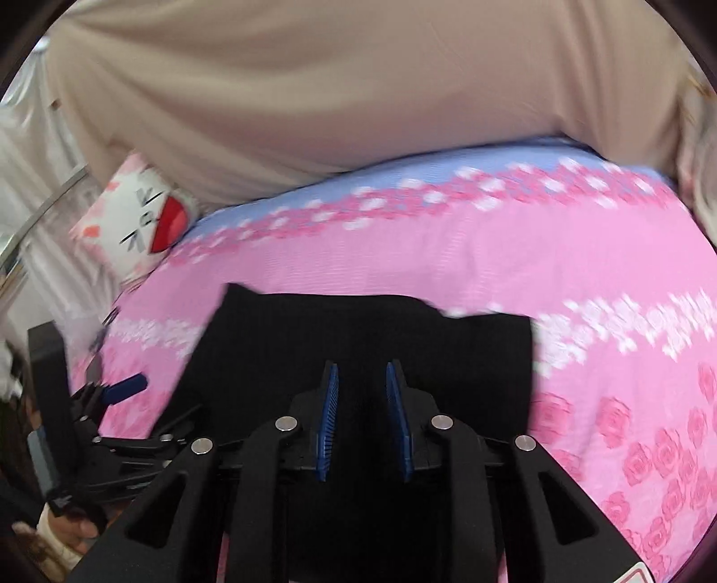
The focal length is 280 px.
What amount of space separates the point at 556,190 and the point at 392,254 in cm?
27.6

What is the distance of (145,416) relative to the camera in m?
0.246

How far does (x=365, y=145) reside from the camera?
1.439 feet

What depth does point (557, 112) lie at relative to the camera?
0.968ft

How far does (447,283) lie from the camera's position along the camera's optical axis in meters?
0.268

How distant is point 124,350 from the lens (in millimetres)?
355

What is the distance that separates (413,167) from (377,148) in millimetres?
75

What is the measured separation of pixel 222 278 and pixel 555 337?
0.421 m

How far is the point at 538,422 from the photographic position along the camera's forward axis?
15.4 centimetres

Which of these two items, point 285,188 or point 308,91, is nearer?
point 308,91

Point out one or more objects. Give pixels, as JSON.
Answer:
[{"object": "pants", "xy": [368, 332]}]

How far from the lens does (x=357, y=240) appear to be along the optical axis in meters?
0.347

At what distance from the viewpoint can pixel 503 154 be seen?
1.324ft

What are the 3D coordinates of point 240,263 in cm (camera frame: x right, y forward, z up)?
(-18.0, 39.1, 6.2)

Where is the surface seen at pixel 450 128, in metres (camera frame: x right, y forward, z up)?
(0.157, 0.394, 0.303)

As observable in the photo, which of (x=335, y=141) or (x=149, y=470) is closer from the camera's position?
(x=149, y=470)

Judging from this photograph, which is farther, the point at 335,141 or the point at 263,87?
the point at 335,141

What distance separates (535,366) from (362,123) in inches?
16.55
